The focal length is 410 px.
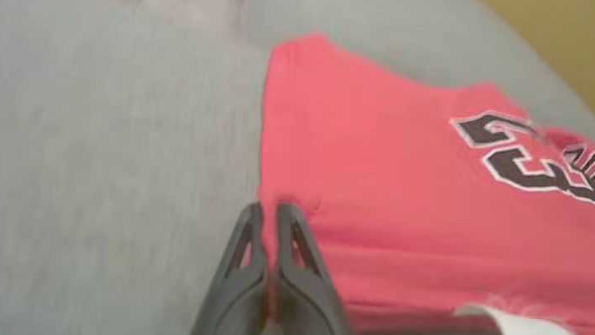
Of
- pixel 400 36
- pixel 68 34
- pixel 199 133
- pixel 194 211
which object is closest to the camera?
pixel 194 211

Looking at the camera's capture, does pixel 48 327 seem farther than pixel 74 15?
No

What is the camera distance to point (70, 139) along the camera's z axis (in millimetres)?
142

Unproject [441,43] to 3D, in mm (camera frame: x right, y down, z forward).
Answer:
(190, -163, 559)

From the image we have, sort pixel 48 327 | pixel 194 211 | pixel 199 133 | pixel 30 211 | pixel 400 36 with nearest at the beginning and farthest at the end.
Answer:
pixel 48 327 < pixel 30 211 < pixel 194 211 < pixel 199 133 < pixel 400 36

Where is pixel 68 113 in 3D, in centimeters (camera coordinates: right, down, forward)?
(-8.8, -2.1, 15.3)

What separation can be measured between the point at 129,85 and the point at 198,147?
4.9cm

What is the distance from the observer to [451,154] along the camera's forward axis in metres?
0.226

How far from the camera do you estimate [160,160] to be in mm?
153

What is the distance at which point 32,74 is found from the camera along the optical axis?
162mm

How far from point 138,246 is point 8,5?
0.164m

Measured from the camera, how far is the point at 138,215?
0.130 m

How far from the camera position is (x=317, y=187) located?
0.559 feet

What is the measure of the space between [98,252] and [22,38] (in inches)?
4.92

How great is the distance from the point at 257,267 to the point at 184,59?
17.3cm

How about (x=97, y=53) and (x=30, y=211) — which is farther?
(x=97, y=53)

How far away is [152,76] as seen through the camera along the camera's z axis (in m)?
0.197

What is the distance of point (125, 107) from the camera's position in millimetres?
169

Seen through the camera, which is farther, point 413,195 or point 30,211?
point 413,195

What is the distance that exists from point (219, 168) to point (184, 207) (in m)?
0.028

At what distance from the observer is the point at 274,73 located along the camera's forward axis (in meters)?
0.247

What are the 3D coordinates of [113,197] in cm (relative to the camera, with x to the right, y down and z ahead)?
(-6.1, 1.0, 13.2)

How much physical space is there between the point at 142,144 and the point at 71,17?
11.1 cm
